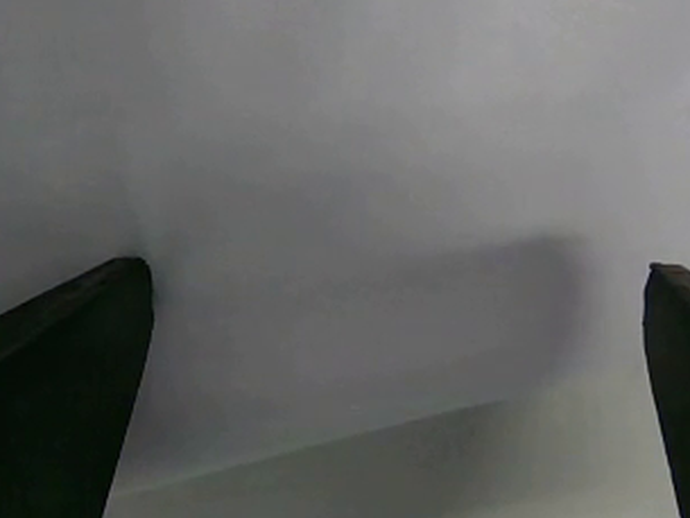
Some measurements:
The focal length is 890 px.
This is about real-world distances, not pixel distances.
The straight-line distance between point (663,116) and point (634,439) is 7.4 centimetres.
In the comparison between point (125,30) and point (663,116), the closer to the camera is point (125,30).
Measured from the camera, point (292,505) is 18.2 centimetres away.
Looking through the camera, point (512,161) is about 16.2 centimetres away.
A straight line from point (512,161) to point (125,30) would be 7.1 centimetres long.
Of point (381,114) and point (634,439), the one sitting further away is point (634,439).
